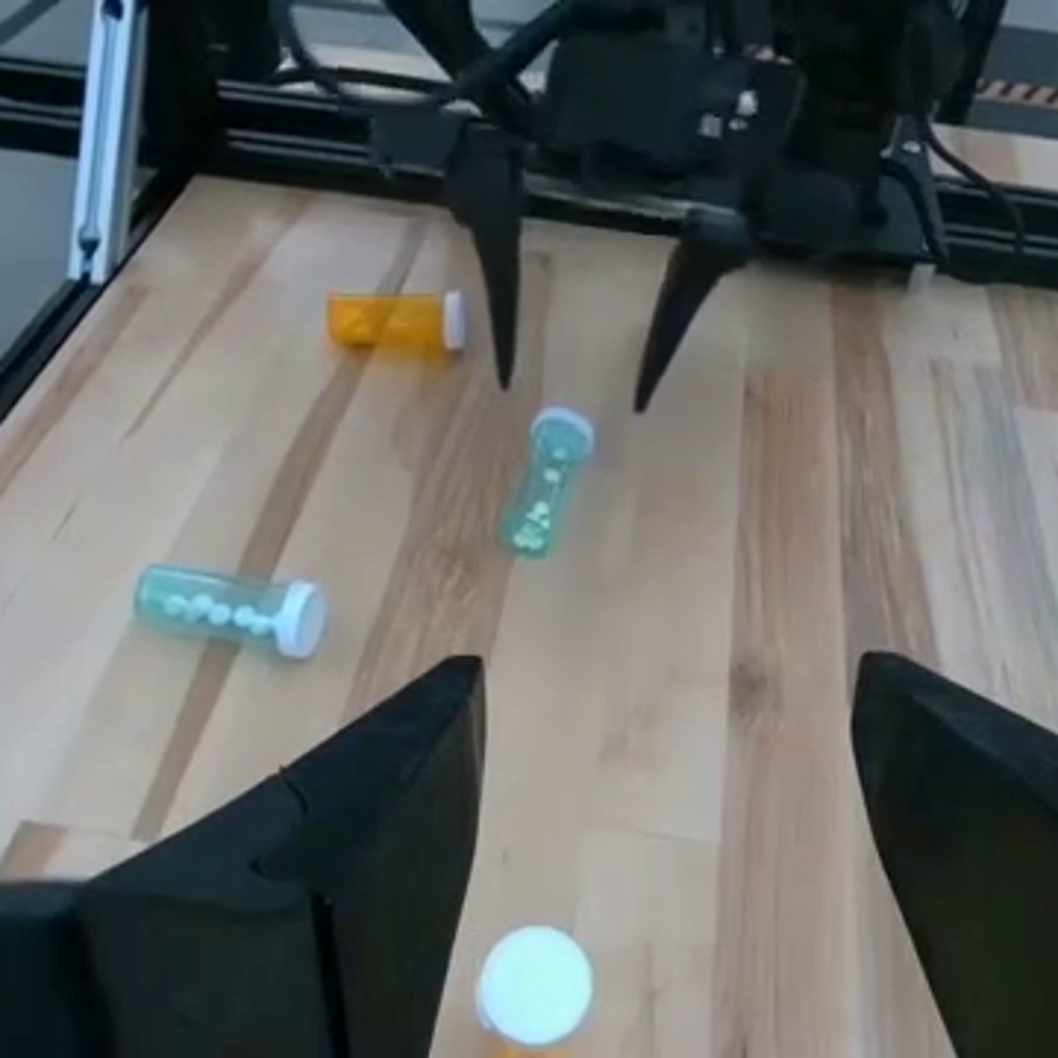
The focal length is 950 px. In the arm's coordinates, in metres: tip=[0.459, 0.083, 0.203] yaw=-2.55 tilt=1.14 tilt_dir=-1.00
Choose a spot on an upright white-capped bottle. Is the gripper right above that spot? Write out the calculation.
Upright white-capped bottle: at (536, 985)
Going straight down, the gripper lands: below the picture
Offset right in the picture: about -0.015 m
Offset up in the picture: about 0.016 m
Picture right, in the arm's axes = (cos(yaw), sin(yaw)) = (cos(-2.55), sin(-2.55)) = (-0.830, -0.558)
Picture up, in the arm's axes = (-sin(yaw), cos(yaw)) = (0.558, -0.830)
Move = offset right * picture right + offset up * picture up = -0.015 * (-0.830, -0.558) + 0.016 * (0.558, -0.830) = (0.021, -0.005) m
New position = tip + move = (0.459, 0.083) + (0.021, -0.005) = (0.480, 0.078) m
Distance to move = sqrt(0.021^2 + (-0.005)^2) = 0.022 m
Lined up (within 0.02 m)? 0.022 >= 0.02, so no
